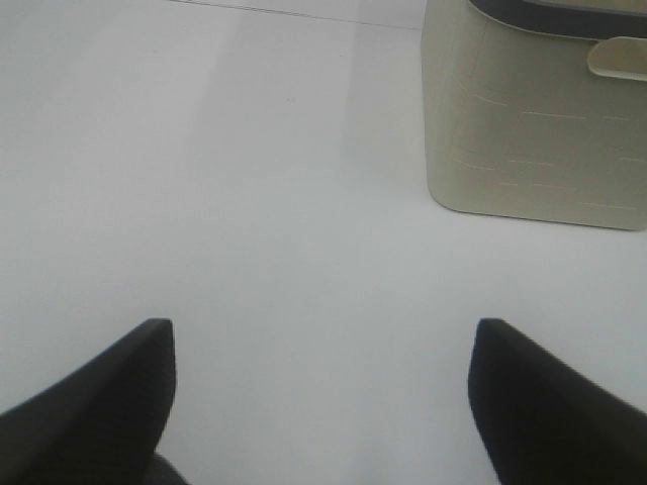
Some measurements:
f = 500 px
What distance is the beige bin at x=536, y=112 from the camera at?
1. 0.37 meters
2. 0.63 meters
1. 0.37 meters
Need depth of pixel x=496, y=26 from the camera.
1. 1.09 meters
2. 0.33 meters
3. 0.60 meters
2. 0.33 meters
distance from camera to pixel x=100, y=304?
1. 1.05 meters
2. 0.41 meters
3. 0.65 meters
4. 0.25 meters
2. 0.41 meters
